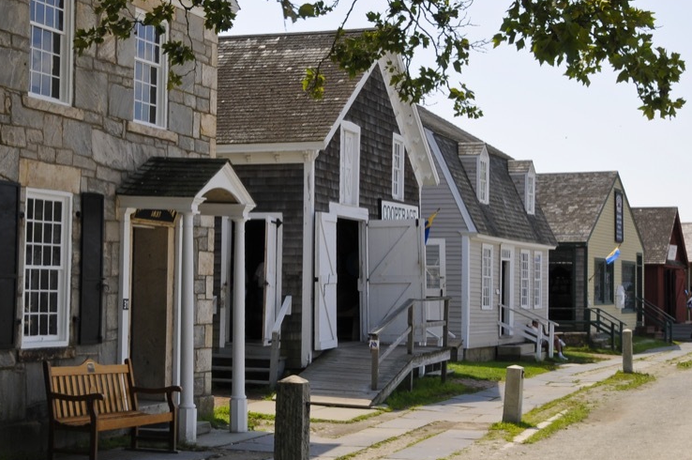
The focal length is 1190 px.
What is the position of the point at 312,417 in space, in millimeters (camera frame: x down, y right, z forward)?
(2720, -487, 17354)

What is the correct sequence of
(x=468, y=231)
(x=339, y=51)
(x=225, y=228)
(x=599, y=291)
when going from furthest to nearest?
1. (x=599, y=291)
2. (x=468, y=231)
3. (x=225, y=228)
4. (x=339, y=51)

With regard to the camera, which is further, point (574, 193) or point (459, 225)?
point (574, 193)

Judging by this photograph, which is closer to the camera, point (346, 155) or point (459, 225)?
point (346, 155)

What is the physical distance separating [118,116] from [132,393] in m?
3.37

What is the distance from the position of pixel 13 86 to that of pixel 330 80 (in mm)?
11699

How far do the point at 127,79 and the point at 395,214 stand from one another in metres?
12.5

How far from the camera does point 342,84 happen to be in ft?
76.8

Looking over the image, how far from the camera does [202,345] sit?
16.0m

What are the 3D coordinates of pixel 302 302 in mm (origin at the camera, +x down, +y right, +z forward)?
(1331, -801, 21810)

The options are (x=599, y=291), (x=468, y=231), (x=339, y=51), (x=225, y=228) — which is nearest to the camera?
(x=339, y=51)

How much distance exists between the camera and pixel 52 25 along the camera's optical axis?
13237mm

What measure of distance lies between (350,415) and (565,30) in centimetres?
942

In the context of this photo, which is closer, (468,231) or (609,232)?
(468,231)

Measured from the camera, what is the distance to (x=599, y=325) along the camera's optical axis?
40.2m

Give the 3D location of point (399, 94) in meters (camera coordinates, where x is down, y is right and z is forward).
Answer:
(-1.70, 0.68, 14.94)

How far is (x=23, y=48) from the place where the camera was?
12.6 metres

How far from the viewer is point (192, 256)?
1424 centimetres

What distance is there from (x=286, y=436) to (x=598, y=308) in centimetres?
3489

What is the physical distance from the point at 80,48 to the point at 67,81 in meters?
0.94

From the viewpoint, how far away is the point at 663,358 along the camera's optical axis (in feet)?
112

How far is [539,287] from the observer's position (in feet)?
121

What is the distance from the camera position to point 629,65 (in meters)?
10.7
